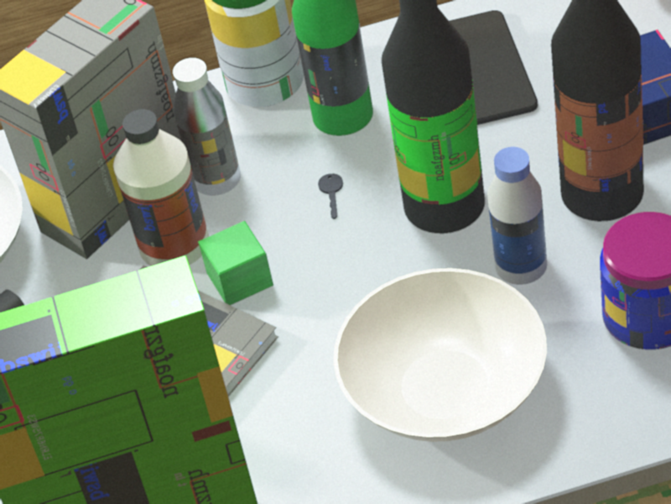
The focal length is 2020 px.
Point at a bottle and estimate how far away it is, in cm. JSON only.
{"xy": [205, 129], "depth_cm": 184.9}
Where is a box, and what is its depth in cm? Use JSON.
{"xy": [83, 114], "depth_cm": 178.6}
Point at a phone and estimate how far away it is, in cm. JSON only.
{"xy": [496, 68], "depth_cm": 196.6}
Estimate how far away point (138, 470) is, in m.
1.515
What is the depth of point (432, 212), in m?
1.825
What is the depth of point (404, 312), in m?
1.757
